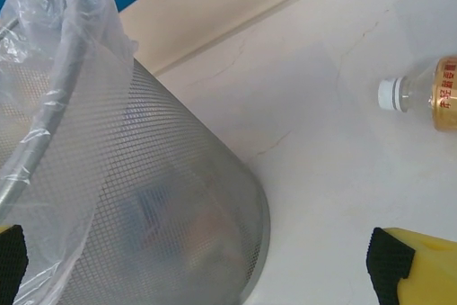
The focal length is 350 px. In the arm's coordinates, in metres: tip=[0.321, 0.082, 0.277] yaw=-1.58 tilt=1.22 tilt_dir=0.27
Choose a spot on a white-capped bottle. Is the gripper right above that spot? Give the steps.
White-capped bottle: pixel (444, 95)
Spot straight below the gripper: below the picture
Gap right in the picture ~ 0.090 m
Gap up in the picture ~ 0.152 m
Picture right, in the arm's axes = (cos(yaw), sin(yaw)) = (cos(-1.58), sin(-1.58)) = (-0.009, -1.000)
Picture up, in the arm's axes = (-sin(yaw), cos(yaw)) = (1.000, -0.009)
Move = gap right * picture right + gap up * picture up = 0.090 * (-0.009, -1.000) + 0.152 * (1.000, -0.009) = (0.151, -0.091) m
Target = tip + move = (0.321, 0.082) + (0.151, -0.091) = (0.472, -0.009) m
Length of the move = sqrt(0.151**2 + (-0.091)**2) = 0.176 m
Lined up (within 0.02 m)? 0.176 >= 0.02, so no
